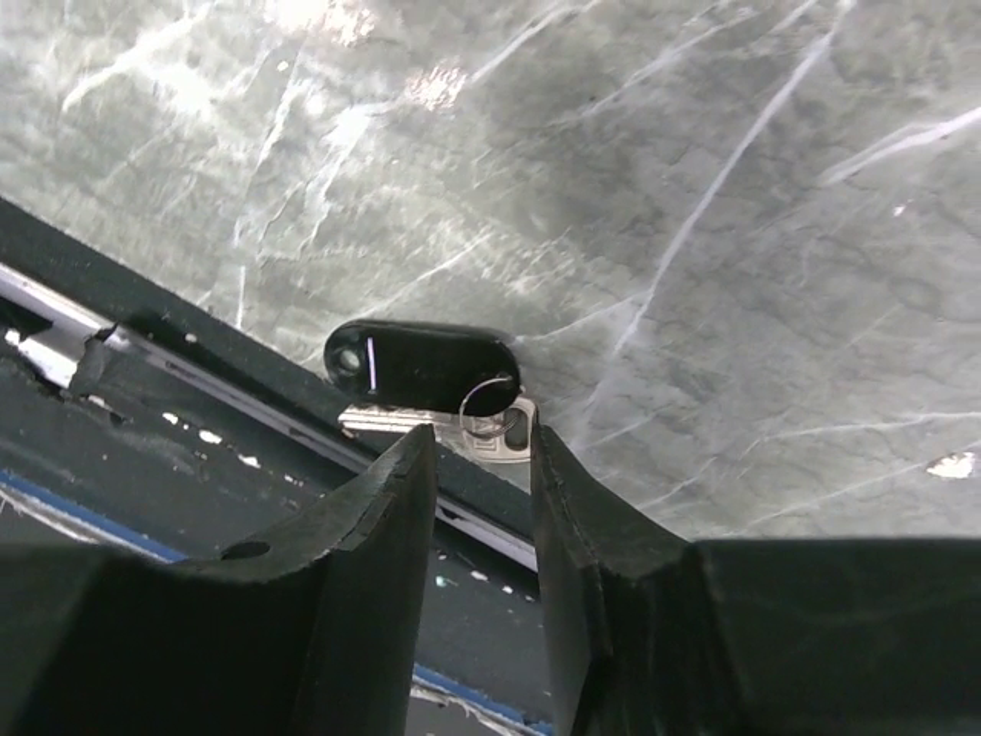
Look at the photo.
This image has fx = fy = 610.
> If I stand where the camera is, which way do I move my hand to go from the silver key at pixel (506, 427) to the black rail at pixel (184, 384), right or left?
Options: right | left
left
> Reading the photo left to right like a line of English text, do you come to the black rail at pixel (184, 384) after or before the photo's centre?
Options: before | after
before
